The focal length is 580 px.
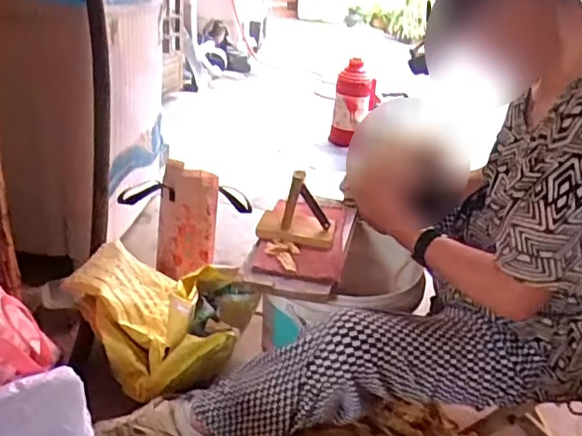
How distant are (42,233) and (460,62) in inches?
40.18

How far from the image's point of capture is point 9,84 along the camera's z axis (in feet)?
3.720

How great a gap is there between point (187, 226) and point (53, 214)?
31.0 centimetres

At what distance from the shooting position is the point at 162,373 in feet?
3.448

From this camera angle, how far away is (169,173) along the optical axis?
1.366 meters

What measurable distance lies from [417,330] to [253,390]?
25.5 centimetres

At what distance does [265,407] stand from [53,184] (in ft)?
2.496

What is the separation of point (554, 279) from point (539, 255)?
4.3 cm

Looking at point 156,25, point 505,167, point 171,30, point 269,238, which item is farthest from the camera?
point 171,30

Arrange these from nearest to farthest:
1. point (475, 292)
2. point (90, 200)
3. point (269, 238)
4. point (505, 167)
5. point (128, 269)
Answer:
1. point (475, 292)
2. point (505, 167)
3. point (269, 238)
4. point (128, 269)
5. point (90, 200)

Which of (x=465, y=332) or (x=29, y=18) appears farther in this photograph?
(x=29, y=18)

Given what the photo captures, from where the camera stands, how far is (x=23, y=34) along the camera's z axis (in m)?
1.083

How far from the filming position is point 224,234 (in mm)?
1776

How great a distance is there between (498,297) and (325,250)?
1.115 feet

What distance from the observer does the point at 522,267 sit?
0.776 m

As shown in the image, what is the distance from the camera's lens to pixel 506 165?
3.055 feet

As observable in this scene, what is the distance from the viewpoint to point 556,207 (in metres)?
0.743

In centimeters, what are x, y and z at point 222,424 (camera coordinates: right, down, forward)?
(-10.4, 31.6, 89.2)

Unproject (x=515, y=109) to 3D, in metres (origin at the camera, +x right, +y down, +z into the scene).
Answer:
(0.373, -0.181, 0.944)

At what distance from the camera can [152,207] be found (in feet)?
5.476

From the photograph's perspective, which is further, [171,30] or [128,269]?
[171,30]

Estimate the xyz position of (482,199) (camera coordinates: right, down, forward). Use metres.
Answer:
(0.338, -0.032, 1.005)

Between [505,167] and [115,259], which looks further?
[115,259]
